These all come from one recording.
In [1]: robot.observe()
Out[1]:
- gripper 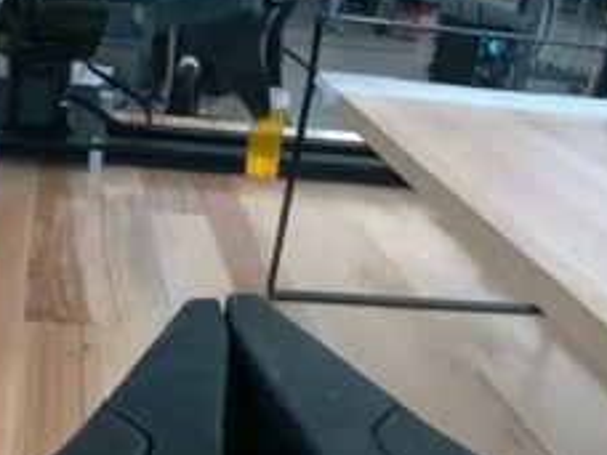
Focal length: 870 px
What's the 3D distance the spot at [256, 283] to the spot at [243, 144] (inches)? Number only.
11

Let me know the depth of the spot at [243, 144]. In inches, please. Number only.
32

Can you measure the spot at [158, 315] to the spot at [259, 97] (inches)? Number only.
7

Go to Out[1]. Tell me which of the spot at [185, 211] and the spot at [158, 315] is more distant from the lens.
spot at [185, 211]

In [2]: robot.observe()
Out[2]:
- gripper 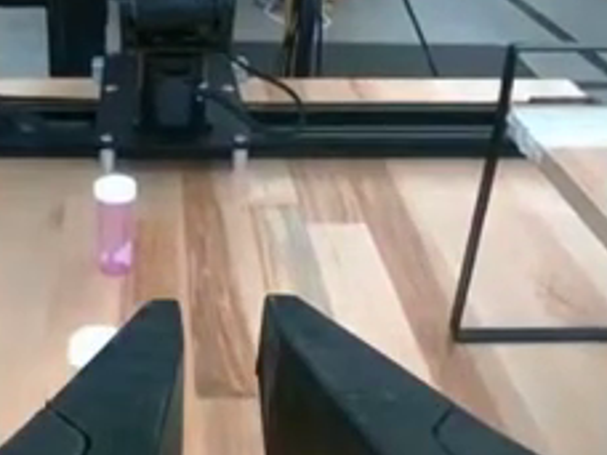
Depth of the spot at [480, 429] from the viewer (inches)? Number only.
3

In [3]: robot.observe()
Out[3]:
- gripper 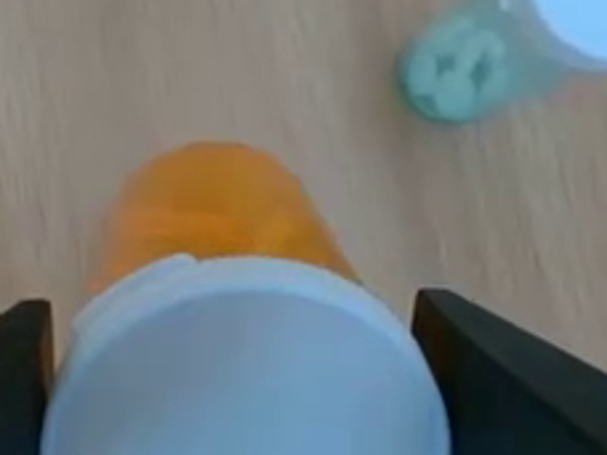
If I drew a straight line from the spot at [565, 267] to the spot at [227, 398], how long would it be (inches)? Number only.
5

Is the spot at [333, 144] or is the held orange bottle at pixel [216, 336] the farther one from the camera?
spot at [333, 144]

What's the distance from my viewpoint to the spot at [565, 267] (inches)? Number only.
8

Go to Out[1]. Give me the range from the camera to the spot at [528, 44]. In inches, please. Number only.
170

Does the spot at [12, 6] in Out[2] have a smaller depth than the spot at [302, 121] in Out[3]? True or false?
false

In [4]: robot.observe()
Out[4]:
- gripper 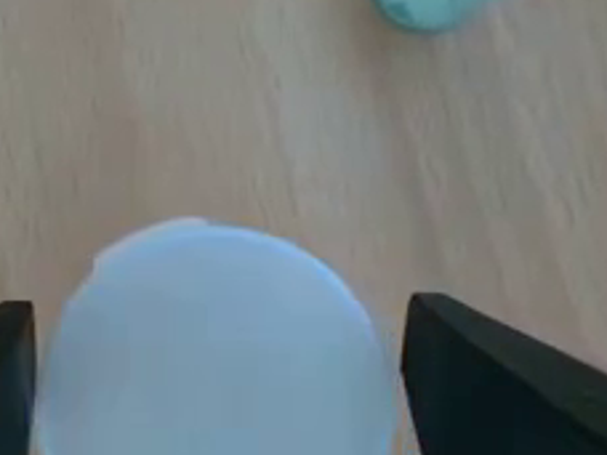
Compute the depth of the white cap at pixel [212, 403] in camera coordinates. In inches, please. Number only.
3

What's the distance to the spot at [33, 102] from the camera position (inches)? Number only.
7

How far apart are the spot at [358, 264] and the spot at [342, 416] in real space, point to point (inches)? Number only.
3

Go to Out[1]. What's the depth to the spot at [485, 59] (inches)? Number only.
170

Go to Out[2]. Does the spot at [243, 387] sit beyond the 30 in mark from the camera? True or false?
false

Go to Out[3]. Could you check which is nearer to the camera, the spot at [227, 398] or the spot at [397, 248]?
spot at [227, 398]

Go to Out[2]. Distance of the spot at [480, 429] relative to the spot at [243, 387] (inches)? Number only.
16

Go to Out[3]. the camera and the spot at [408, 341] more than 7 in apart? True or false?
false

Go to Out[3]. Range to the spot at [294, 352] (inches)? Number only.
3

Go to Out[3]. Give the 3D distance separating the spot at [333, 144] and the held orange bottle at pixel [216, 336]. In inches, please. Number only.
4

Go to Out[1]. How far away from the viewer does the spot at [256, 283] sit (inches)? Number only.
23

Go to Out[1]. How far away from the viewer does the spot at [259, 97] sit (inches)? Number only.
23

